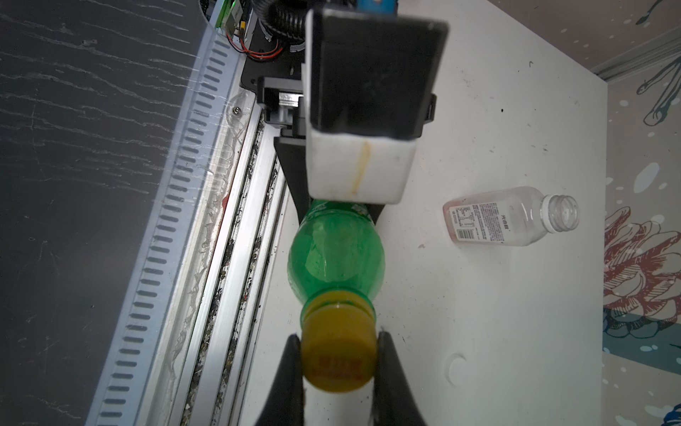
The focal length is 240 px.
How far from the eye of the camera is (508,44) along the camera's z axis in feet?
1.568

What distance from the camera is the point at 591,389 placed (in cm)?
48.5

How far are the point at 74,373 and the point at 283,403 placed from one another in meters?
0.312

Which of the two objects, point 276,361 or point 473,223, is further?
point 473,223

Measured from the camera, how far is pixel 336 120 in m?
0.061

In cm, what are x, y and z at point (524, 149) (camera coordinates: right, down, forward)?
(36.7, -11.2, 47.0)

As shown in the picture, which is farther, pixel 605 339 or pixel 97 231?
pixel 605 339

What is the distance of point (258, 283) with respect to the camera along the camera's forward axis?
295 millimetres

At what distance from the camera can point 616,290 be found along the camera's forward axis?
20.87 inches

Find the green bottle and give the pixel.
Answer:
(335, 250)

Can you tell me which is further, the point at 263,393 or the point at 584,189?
the point at 584,189

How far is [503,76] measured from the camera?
46.5cm

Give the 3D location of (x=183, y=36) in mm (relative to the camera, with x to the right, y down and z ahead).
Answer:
(-183, -191, 281)

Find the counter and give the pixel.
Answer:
(479, 313)

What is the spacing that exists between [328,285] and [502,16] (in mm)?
636

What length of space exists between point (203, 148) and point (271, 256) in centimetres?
14.5

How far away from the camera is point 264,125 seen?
308 mm

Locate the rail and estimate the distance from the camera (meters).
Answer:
(236, 258), 0.288 meters

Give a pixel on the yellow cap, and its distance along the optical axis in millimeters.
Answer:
[337,363], 82 millimeters

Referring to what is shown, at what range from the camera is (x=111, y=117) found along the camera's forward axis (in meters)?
0.253

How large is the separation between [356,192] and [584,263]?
27.09 inches
